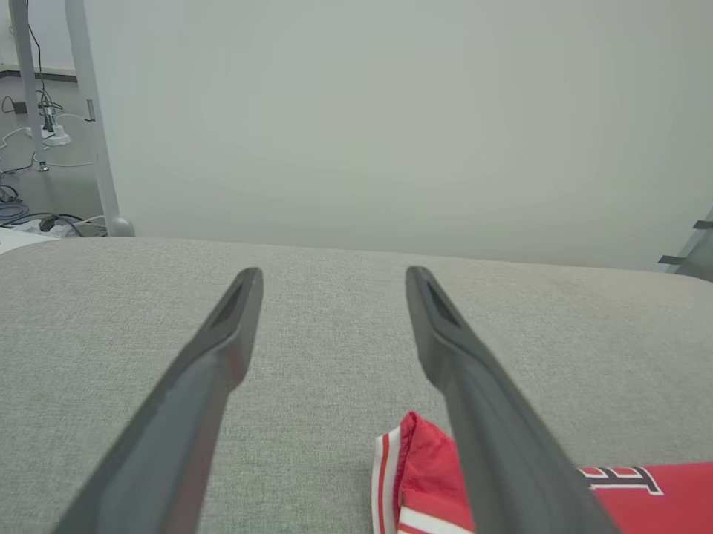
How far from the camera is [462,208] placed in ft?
2.296

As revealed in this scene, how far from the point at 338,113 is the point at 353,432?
48.2cm

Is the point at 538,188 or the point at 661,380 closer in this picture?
the point at 661,380

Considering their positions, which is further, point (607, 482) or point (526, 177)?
point (526, 177)

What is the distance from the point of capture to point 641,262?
829 mm

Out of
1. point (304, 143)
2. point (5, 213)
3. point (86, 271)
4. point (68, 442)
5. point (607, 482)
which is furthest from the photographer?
point (5, 213)

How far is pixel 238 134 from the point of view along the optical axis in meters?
0.574

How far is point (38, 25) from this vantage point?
186.3 centimetres

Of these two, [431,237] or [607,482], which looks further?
[431,237]

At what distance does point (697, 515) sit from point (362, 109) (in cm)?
57.4

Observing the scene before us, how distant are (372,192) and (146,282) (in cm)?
42.6

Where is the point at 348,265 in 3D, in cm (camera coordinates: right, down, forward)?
(-1.0, -0.2, 43.7)

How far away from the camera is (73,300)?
310 millimetres

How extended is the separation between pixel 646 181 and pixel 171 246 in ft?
2.717

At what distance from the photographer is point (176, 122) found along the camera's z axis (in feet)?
1.813

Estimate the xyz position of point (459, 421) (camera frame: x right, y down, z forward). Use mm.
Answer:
(20, 30, 73)

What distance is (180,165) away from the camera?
59.4 centimetres

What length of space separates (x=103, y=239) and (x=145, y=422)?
1.529ft

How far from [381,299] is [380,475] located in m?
0.192

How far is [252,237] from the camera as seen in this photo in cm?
69.2

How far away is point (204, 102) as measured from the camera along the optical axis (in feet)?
1.770

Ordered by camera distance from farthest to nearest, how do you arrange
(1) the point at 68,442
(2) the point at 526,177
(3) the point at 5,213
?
(3) the point at 5,213 → (2) the point at 526,177 → (1) the point at 68,442

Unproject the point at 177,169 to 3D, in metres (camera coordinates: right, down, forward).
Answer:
(-0.313, -0.173, 0.599)
